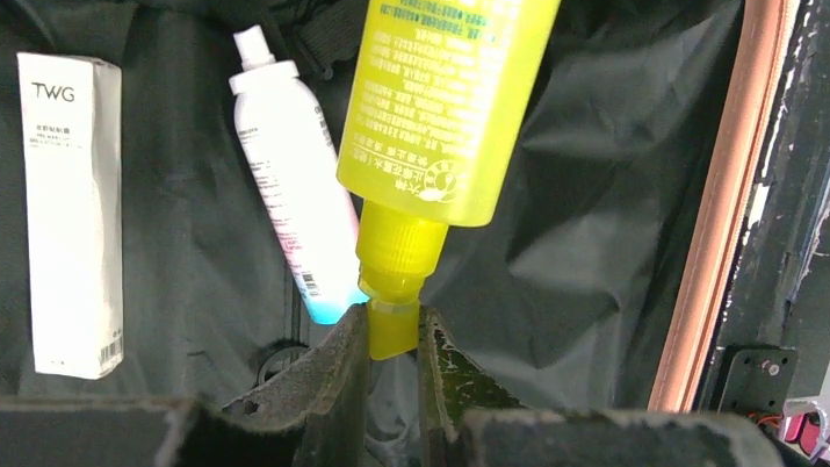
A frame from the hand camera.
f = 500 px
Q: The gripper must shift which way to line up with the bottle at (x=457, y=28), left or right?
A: right
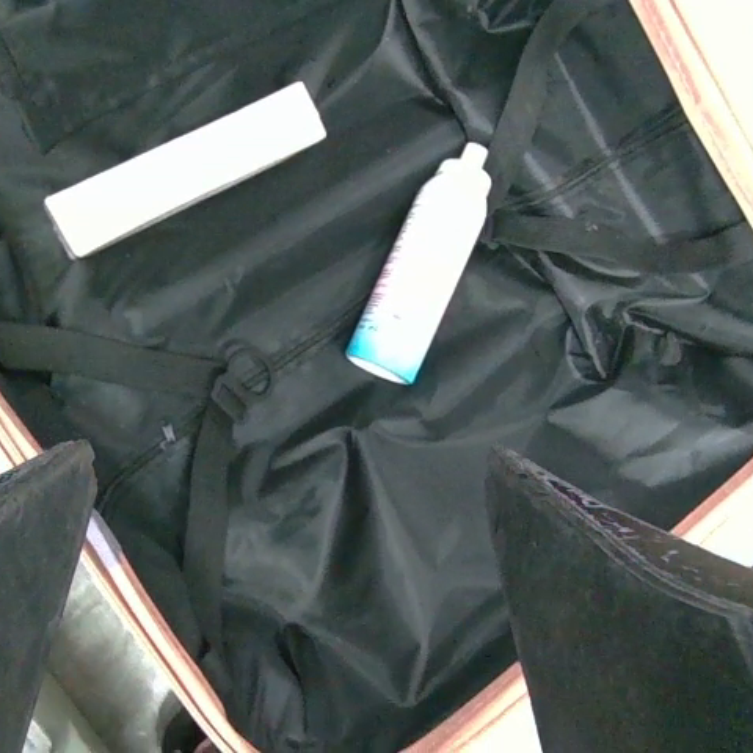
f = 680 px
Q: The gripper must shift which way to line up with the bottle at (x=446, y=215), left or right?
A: right
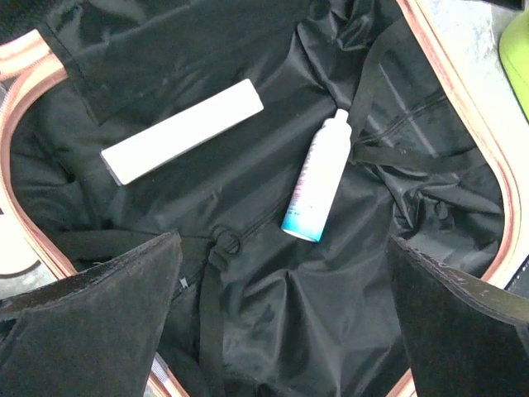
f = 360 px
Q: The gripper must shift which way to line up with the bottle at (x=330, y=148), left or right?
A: right
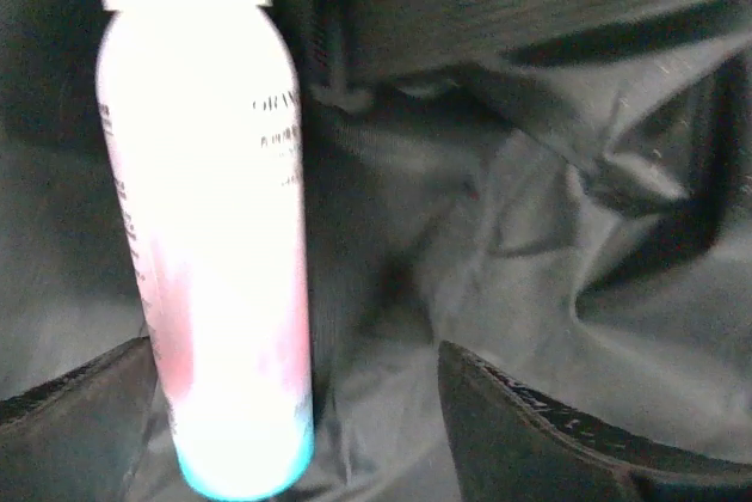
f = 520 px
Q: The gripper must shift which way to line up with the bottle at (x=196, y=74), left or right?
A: left
